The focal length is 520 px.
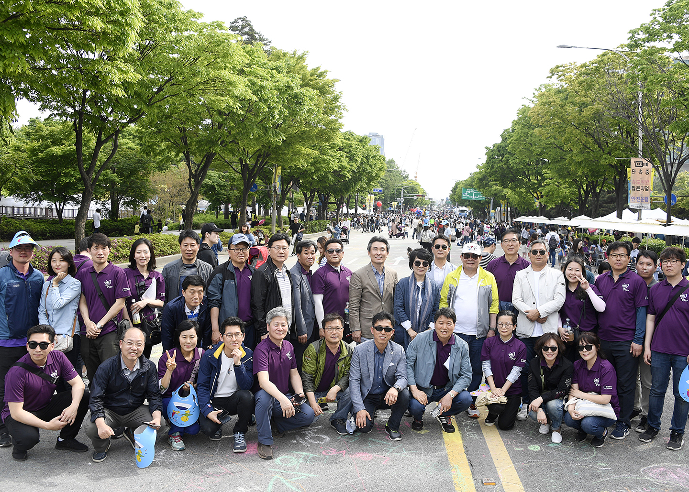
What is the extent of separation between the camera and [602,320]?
5387mm

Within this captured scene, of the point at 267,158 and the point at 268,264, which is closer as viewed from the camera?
the point at 268,264

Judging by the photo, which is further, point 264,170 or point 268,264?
point 264,170

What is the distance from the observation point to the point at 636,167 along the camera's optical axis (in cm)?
2116

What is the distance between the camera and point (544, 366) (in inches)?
204

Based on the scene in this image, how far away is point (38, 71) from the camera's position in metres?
12.1

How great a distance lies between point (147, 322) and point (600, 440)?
4.74 meters

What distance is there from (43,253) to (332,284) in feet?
35.3

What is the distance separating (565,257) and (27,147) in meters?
30.5

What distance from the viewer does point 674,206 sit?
4659 centimetres

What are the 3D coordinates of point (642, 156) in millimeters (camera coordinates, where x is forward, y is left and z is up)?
(22812, -13166, 3976)

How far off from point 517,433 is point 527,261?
2177 mm

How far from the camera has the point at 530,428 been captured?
5.22 m

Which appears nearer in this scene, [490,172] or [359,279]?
[359,279]

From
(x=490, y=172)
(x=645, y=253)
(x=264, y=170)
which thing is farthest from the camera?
(x=490, y=172)

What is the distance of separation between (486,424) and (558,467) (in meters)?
1.03

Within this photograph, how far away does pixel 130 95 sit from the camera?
1450cm

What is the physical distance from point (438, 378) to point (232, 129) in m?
17.1

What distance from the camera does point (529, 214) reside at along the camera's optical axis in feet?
218

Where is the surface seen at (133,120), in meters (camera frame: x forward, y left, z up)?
(16.50, 6.74, 4.01)

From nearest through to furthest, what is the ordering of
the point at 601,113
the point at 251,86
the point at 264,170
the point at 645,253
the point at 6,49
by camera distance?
the point at 645,253
the point at 6,49
the point at 251,86
the point at 601,113
the point at 264,170

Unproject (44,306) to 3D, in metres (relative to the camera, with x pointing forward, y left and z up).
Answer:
(5.10, 2.96, -0.60)

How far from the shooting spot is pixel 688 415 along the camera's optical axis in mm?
5234
